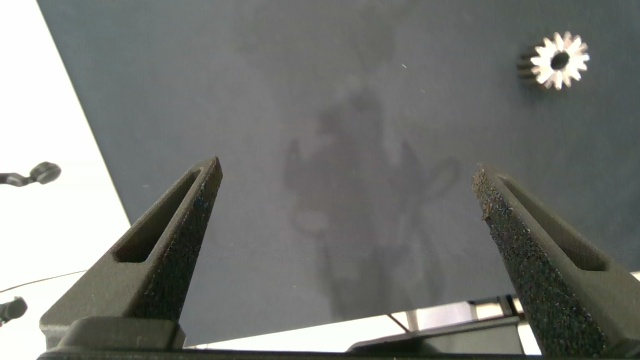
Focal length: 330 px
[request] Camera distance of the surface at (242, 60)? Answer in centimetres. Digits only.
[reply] 30.6
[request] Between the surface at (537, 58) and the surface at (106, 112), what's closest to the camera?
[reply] surface at (537, 58)
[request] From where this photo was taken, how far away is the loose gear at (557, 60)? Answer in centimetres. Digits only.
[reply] 26.7
